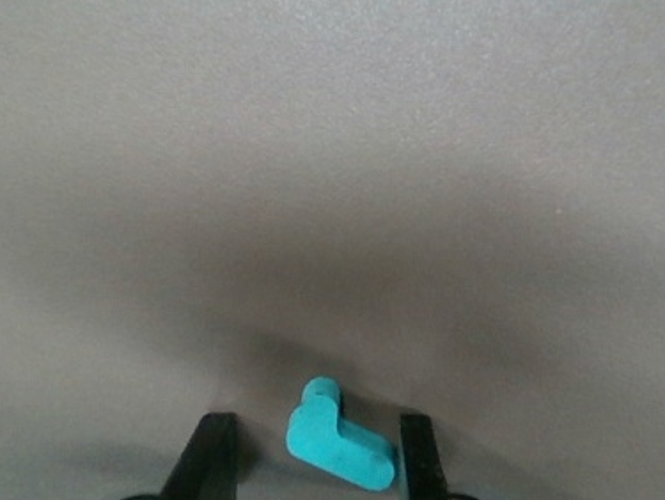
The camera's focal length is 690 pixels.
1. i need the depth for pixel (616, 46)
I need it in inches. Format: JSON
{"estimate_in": 5.3}
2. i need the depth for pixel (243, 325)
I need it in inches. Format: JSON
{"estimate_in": 6.1}
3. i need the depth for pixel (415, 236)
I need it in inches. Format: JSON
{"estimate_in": 5.8}
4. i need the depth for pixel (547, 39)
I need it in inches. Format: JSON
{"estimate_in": 5.4}
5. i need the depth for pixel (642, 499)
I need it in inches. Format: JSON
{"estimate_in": 6.3}
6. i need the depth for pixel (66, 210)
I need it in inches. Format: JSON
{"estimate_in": 5.9}
